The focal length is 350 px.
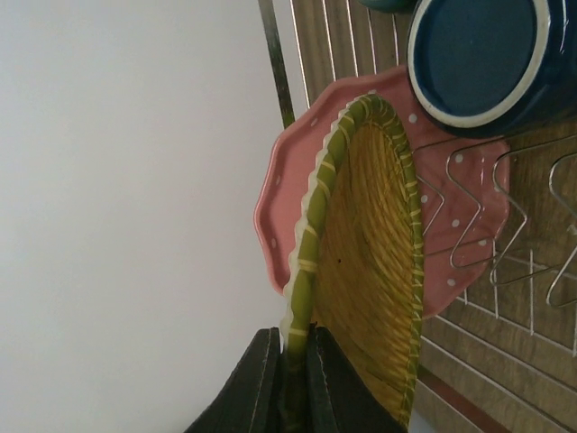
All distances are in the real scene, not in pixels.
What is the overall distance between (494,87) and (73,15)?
1.334 feet

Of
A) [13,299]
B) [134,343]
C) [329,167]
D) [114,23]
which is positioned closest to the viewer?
[329,167]

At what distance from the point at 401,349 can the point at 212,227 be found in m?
0.374

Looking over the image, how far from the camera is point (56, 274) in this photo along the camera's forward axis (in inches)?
16.53

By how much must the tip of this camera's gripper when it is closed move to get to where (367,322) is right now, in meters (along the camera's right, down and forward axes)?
(0.031, 0.009, 0.054)

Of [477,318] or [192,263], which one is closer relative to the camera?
[477,318]

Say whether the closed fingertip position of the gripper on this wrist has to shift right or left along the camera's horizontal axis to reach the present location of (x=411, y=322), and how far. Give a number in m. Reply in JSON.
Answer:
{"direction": "right", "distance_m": 0.056}

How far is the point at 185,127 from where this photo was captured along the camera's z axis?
1.450ft

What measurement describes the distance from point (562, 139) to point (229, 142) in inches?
14.20

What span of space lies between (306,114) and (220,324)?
409 mm

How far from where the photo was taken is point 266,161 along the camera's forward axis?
19.89 inches

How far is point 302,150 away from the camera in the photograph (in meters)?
0.237

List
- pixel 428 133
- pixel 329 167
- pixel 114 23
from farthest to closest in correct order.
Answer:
pixel 114 23
pixel 428 133
pixel 329 167

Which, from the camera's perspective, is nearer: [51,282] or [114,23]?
[114,23]

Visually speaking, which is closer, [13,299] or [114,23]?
[114,23]

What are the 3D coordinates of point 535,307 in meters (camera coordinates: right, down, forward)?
(0.203, 0.073, 0.291)

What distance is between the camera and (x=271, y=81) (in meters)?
0.477

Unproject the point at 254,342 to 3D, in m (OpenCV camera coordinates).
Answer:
(-0.009, 0.028, 0.081)

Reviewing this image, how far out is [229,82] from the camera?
45.2 cm

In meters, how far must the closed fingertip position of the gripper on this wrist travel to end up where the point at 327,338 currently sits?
0.016

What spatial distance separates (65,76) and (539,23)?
41.9 cm

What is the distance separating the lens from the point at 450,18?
15.9cm

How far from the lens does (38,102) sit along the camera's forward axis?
367 mm

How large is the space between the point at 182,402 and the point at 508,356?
18.40 inches

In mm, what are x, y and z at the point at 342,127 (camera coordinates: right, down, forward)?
(15, -28, 106)

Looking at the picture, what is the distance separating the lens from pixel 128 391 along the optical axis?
1.656 ft

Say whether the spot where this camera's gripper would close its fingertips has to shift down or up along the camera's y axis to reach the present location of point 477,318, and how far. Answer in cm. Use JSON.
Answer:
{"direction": "down", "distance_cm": 6.5}
